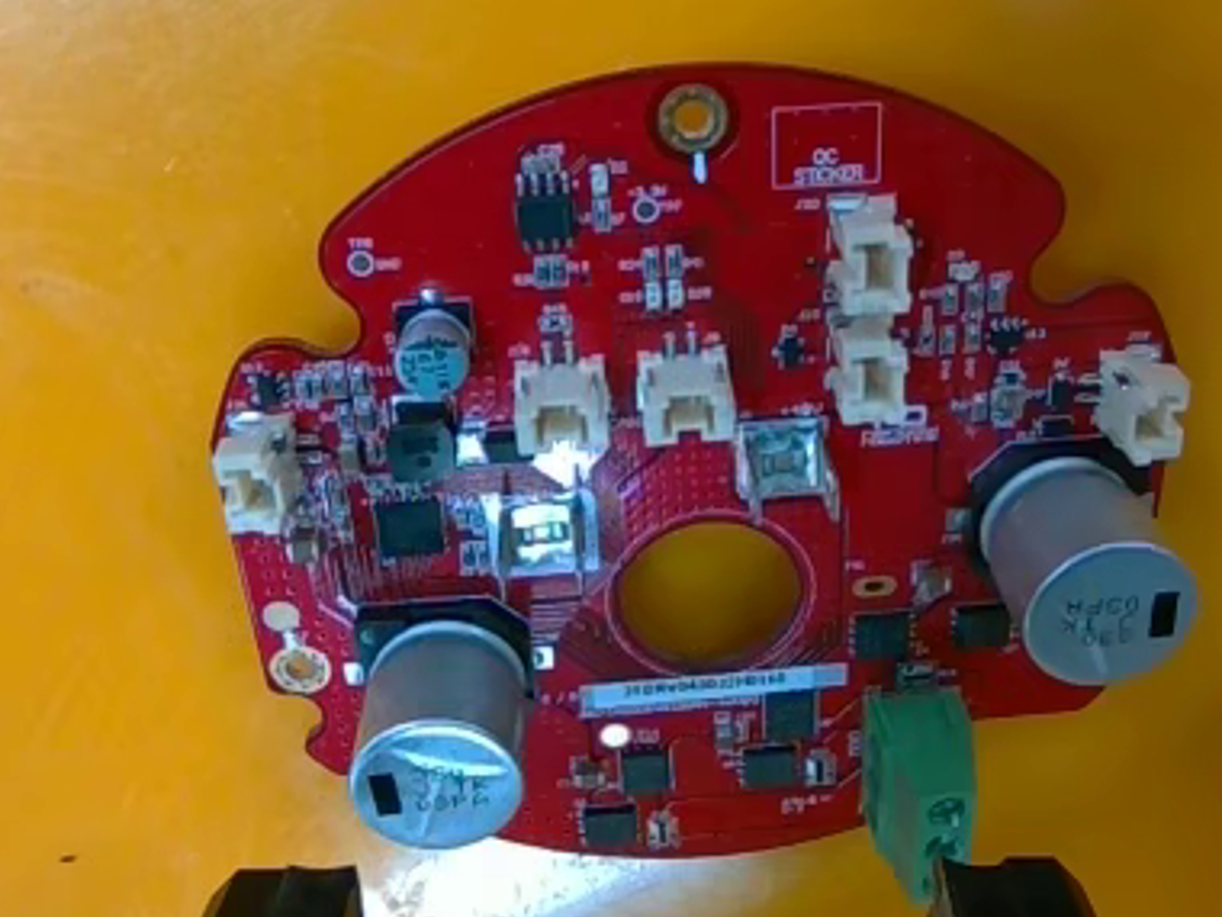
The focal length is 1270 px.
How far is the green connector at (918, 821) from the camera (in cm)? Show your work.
Real size ≈ 2.0 cm
Opposite edges: (918, 696), (918, 899)
Apparent size = 899 - 696 = 203 px
Distance = focal length · real size / apparent size = 1270 · 2.0 / 203 = 12.5 cm
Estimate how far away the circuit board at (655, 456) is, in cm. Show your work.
Real size ≈ 9.0 cm
Opposite edges: (216, 429), (1157, 488)
Apparent size = √((1157 - 216)² + (488 - 429)²) = 943 px
Distance = focal length · real size / apparent size = 1270 · 9.0 / 943 = 12.1 cm
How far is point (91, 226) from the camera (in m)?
0.120
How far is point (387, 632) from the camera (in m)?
0.123
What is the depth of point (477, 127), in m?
0.105
